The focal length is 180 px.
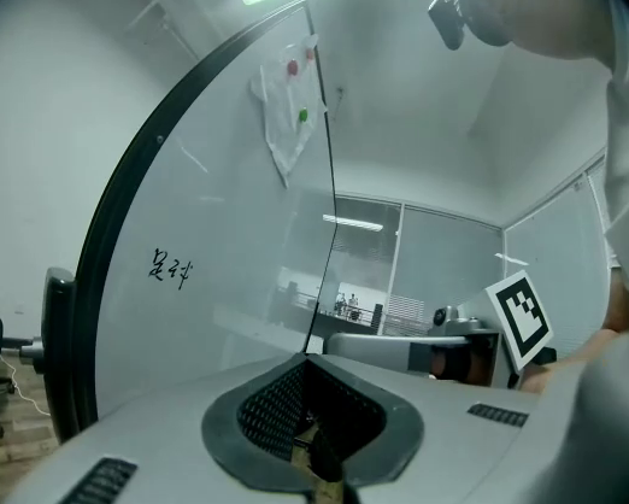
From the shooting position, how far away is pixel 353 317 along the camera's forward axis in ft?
5.82

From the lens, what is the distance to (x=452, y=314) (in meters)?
0.15

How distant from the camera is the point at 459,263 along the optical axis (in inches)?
65.45

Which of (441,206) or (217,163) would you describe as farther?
(441,206)

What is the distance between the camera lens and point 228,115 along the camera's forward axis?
0.16 meters

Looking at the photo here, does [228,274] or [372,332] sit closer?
[228,274]

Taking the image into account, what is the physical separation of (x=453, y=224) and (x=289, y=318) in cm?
207.2

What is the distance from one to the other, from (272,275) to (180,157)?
29.0 centimetres

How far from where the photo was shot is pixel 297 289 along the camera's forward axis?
61.4 centimetres

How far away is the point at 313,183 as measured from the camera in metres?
0.53

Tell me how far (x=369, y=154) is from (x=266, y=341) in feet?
7.85

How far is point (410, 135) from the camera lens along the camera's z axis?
2.07 metres

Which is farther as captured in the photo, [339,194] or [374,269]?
[339,194]

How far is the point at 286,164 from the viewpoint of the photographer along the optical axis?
1.067 ft

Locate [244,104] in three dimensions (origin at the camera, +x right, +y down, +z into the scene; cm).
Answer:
(-8.2, -18.0, 17.8)

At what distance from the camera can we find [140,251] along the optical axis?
10.8 cm

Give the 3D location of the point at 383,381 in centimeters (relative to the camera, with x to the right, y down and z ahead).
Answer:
(3.0, 5.4, 6.4)

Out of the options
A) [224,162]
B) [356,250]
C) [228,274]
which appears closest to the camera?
[224,162]

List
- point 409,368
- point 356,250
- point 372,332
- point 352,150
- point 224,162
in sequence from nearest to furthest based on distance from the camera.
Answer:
point 409,368 → point 224,162 → point 372,332 → point 356,250 → point 352,150

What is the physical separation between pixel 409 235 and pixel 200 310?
202.6 cm

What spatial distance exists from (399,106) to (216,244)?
9.118ft

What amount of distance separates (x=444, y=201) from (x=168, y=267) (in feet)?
7.88

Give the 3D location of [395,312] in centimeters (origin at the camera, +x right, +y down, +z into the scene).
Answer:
(82.3, 60.2, 169.3)
